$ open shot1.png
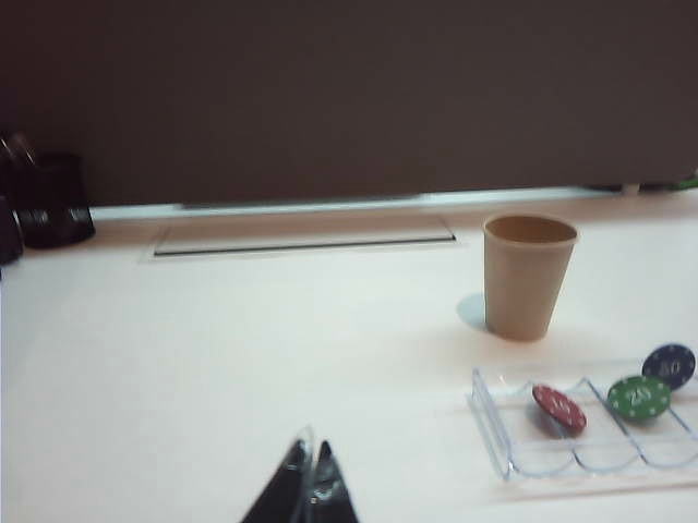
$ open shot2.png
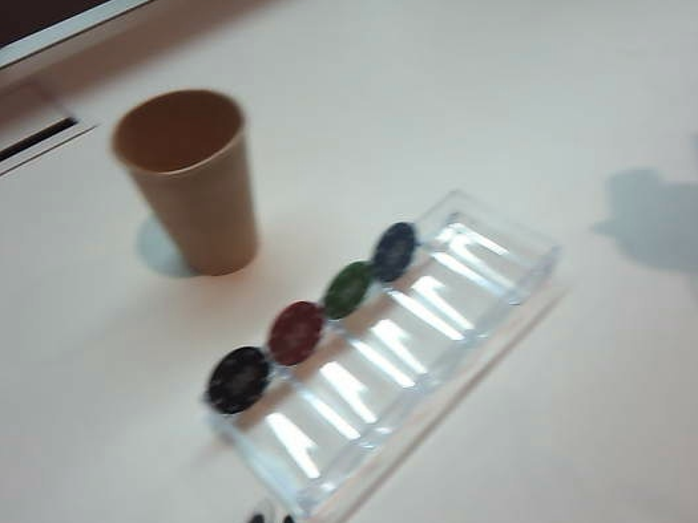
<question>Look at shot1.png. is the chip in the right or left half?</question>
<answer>Right</answer>
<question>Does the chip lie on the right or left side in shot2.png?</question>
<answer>Left</answer>
